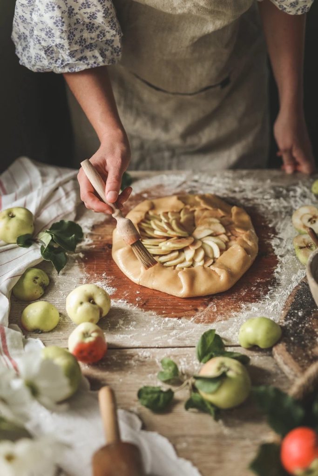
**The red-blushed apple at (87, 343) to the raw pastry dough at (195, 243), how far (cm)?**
Around 31.8 cm, point to point.

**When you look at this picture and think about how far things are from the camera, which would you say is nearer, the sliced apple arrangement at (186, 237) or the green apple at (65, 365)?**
The green apple sits closer.

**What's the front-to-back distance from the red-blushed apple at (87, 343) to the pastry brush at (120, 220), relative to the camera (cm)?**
It's 16.0 cm farther away.

